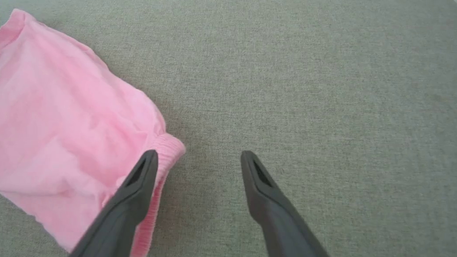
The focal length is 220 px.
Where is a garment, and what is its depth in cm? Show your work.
Pixel: (44, 128)
Edges: (9, 199), (106, 65)
Size in pixels = √((106 - 9)² + (199 - 65)²) = 165 px
Real size ≈ 15.1 cm
Depth = focal length · real size / size in pixels = 220 · 15.1 / 165 = 20.1 cm
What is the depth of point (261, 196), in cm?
8.3
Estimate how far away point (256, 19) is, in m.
0.267
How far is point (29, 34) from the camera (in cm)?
26.2
